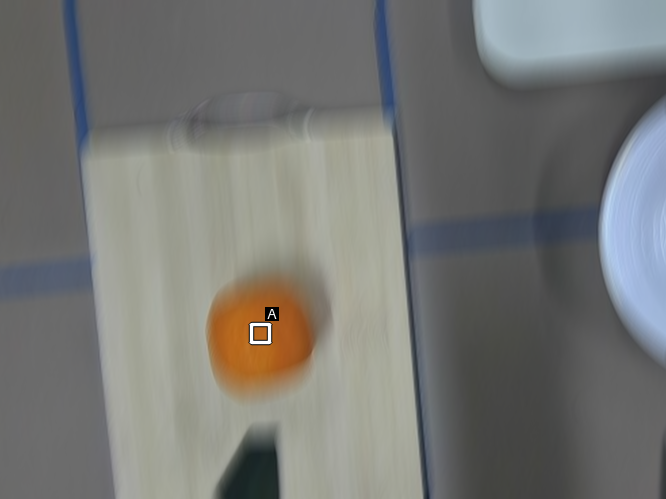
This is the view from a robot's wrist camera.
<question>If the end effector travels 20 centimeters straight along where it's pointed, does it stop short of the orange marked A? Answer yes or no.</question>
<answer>Yes</answer>
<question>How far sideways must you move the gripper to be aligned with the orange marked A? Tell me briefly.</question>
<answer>Looks like 12.0 centimeters left.</answer>
